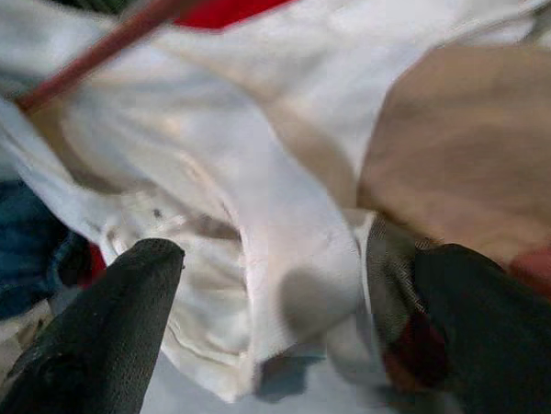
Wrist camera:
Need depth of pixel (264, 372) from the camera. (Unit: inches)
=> 6.5in
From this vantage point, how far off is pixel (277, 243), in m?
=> 0.122m
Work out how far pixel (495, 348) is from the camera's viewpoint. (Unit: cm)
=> 7.1cm
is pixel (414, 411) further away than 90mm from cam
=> yep
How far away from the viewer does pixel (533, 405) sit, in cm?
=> 6.2cm
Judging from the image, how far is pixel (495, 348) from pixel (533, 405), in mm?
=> 11mm
